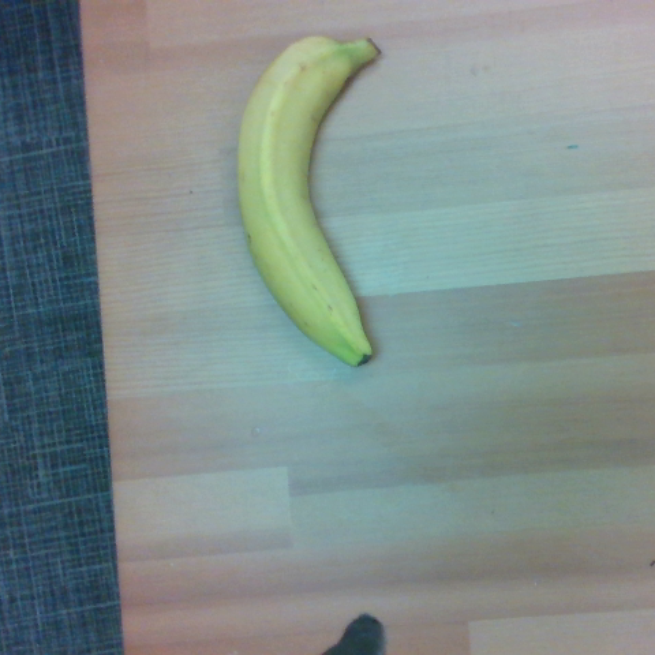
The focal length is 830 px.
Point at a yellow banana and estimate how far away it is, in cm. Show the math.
Location: (291, 204)
Edges: (303, 332), (309, 37)
Span in the image = √((309 − 303)² + (332 − 37)²) = 295 px
Real span ≈ 15.1 cm
Depth = focal length × real span / span in the image = 830 × 15.1 / 295 = 42.5 cm
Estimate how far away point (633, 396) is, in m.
0.43
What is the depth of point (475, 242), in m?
0.44
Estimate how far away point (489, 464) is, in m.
0.43
